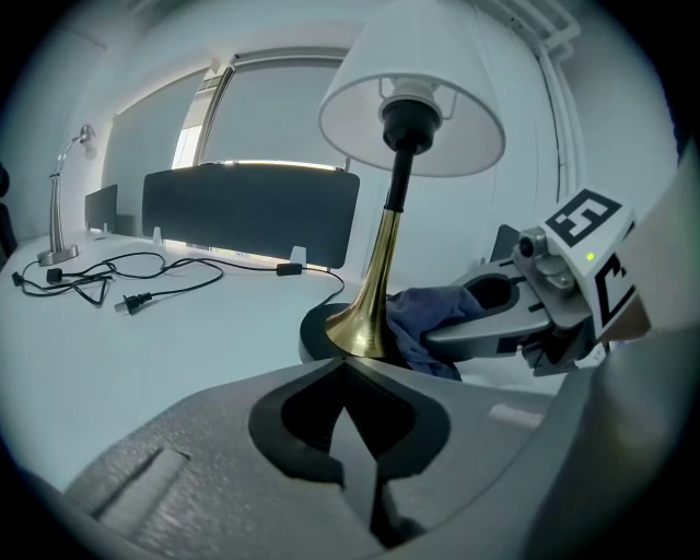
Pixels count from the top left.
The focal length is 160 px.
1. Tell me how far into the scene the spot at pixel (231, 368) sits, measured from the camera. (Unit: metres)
Approximately 0.114 metres
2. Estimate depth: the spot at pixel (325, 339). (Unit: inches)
Approximately 5.9 inches
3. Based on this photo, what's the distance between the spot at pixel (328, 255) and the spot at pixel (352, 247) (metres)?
Approximately 0.098 metres
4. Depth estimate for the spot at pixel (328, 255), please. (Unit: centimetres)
Approximately 41.8 centimetres
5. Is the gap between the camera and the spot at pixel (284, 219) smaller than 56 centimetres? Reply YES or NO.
YES
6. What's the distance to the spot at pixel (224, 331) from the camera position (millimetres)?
Approximately 151 millimetres
